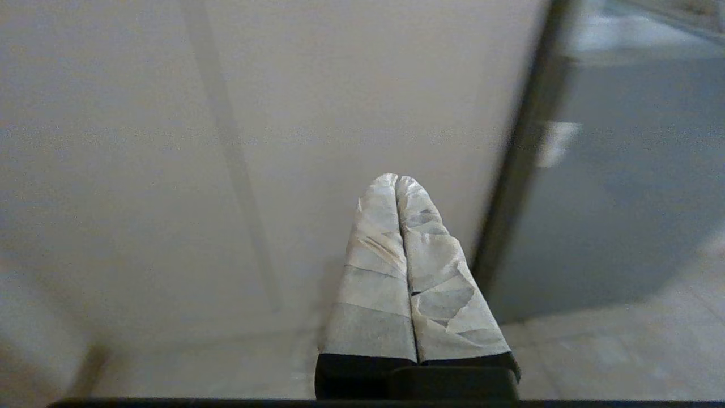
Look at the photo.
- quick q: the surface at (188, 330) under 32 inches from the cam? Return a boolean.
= false
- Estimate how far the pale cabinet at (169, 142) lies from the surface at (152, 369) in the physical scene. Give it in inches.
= 30.9
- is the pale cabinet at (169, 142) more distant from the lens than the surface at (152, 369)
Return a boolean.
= false
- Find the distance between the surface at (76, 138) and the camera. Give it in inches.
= 25.9
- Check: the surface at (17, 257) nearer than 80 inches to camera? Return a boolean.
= true
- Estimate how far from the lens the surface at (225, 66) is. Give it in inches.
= 24.2
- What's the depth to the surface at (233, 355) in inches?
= 44.0
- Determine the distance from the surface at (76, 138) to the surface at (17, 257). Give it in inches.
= 15.3
